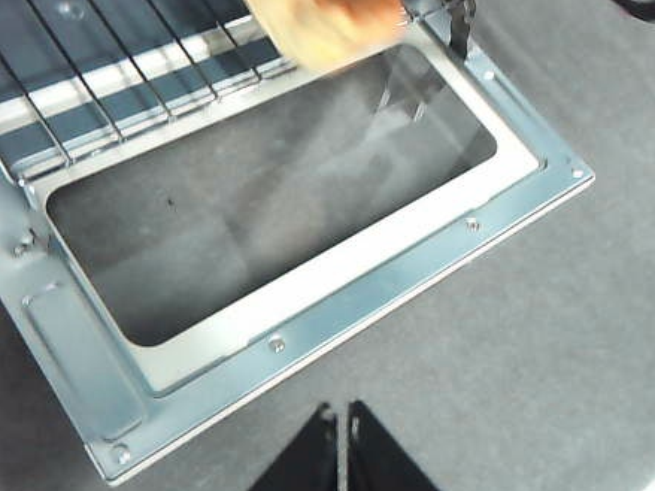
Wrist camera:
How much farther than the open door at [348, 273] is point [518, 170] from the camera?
5.0 centimeters.
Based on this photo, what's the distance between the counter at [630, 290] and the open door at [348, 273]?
18.7 centimeters.
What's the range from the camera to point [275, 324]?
29.9 centimeters.
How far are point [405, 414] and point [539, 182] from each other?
14.3 centimeters.
